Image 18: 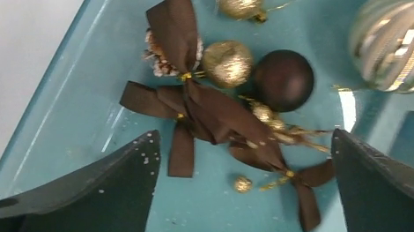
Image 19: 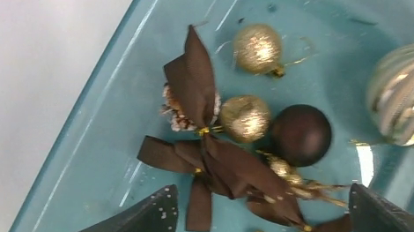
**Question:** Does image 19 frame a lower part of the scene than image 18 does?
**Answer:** no

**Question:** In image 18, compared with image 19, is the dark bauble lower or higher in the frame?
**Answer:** higher

